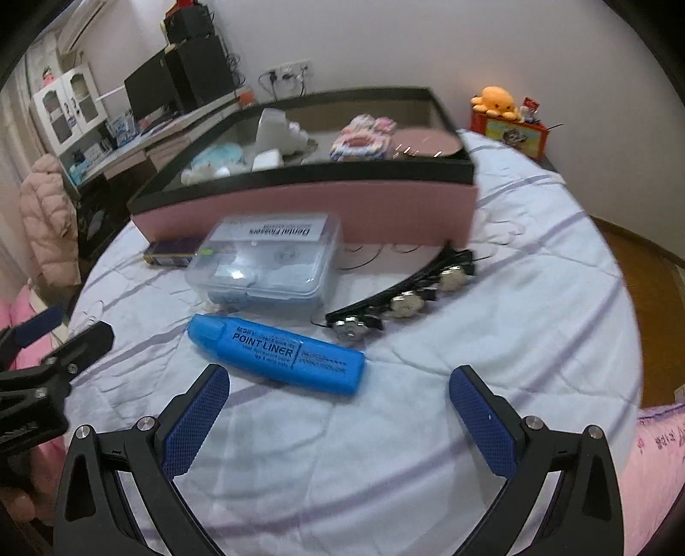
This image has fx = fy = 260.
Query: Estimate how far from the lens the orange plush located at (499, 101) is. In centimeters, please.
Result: about 66.2 cm
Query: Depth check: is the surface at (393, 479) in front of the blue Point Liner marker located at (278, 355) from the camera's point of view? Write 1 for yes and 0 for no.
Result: 1
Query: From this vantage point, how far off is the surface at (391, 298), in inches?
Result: about 5.1 in
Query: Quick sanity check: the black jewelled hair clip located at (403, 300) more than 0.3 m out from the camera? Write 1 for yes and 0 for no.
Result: 0
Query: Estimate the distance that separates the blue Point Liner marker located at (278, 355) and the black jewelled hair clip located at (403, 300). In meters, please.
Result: about 0.065 m
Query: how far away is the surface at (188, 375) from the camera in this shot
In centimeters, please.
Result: about 13.0 cm
